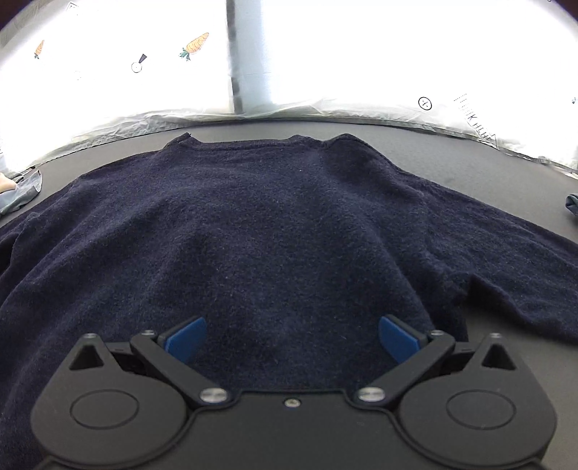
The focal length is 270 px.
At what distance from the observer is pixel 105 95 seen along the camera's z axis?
0.413 meters

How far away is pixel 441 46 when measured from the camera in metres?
0.330

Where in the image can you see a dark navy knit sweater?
[260,224]

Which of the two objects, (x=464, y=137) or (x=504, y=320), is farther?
(x=464, y=137)

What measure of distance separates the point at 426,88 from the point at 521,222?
1.093 ft

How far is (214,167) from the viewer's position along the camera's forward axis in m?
0.303

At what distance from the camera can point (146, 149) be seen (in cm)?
40.0

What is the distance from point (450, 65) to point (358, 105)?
0.701 ft

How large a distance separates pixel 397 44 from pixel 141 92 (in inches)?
20.01

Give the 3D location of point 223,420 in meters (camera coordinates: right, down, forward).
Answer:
(-0.015, 0.036, 0.047)

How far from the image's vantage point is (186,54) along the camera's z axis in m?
0.369

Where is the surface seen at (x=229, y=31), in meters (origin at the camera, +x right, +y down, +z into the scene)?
(-0.112, -0.376, 0.336)

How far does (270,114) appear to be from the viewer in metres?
0.447

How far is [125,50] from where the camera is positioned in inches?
13.43

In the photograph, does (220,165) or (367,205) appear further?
(220,165)

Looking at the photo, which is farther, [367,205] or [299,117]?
[299,117]

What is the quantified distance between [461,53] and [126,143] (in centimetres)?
68.6

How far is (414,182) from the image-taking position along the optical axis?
0.273 metres
